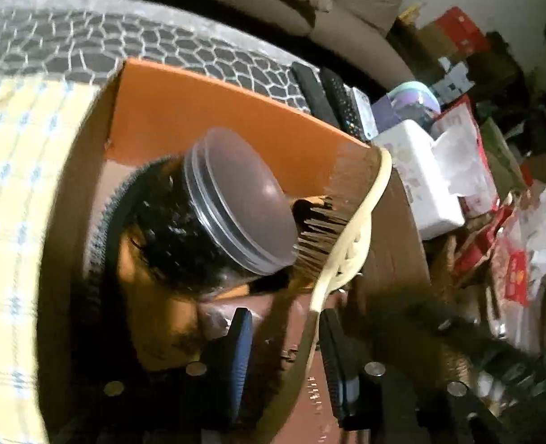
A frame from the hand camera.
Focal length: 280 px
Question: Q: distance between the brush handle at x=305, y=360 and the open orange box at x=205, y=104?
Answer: 15.4 centimeters

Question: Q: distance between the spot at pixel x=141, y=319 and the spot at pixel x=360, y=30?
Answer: 121.0 centimeters

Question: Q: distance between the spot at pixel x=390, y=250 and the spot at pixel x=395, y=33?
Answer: 152.0 centimeters

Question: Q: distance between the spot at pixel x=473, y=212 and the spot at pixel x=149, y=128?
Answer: 43.5 centimeters

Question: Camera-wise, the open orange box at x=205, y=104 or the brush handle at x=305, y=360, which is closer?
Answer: the brush handle

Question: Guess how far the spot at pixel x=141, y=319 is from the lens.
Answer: 12.8 centimeters

